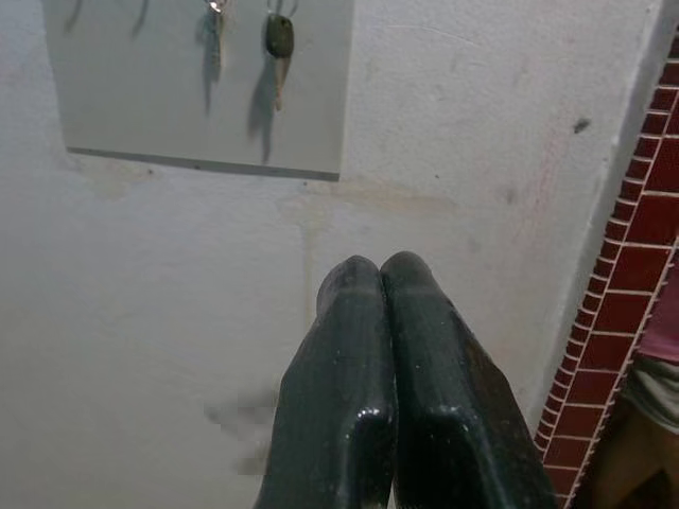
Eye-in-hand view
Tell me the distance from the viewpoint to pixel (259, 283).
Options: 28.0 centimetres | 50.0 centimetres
50.0 centimetres
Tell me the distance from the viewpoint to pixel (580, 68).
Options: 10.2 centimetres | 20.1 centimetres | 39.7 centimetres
39.7 centimetres
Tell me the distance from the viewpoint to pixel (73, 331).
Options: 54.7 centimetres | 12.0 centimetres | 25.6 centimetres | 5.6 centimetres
54.7 centimetres
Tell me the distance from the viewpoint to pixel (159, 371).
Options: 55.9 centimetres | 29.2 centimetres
55.9 centimetres
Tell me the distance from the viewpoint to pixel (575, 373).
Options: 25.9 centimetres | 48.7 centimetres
48.7 centimetres
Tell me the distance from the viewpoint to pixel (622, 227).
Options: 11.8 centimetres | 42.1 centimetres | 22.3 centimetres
42.1 centimetres
